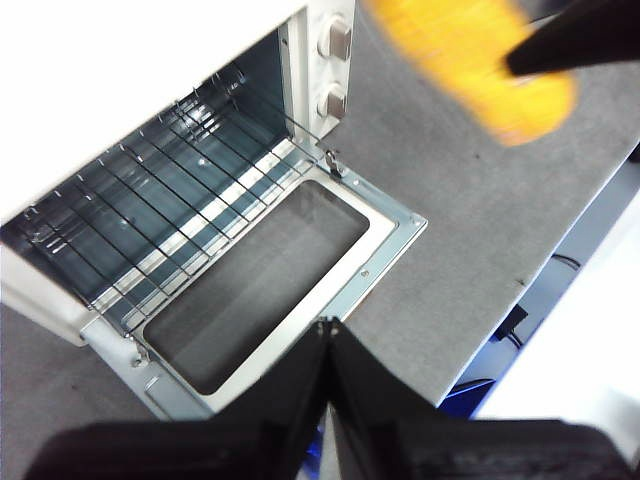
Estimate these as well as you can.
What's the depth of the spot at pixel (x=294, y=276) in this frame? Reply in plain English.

It's about 46.2 cm away.

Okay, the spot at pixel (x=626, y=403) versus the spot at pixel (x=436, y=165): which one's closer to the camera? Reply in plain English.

It looks like the spot at pixel (x=626, y=403) is nearer.

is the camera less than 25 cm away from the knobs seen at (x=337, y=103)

No.

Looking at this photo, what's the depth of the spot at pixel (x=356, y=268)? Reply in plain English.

Looks like 42.2 cm.

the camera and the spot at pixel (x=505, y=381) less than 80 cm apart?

Yes.

